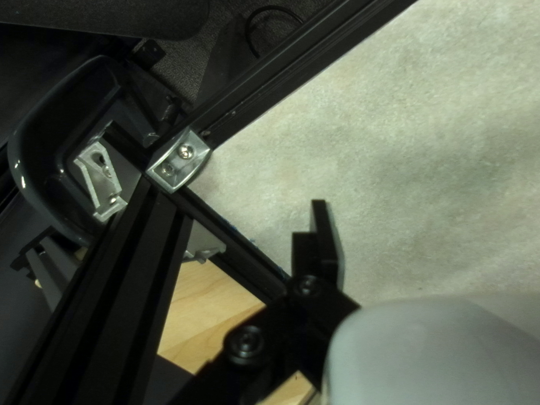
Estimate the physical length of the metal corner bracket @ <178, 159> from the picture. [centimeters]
3.5 cm
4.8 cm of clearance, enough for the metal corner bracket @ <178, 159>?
yes
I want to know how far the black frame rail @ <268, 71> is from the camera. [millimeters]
206 mm
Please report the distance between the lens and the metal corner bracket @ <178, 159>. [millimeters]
226 mm
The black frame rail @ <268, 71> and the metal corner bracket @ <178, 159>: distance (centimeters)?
7.0 cm
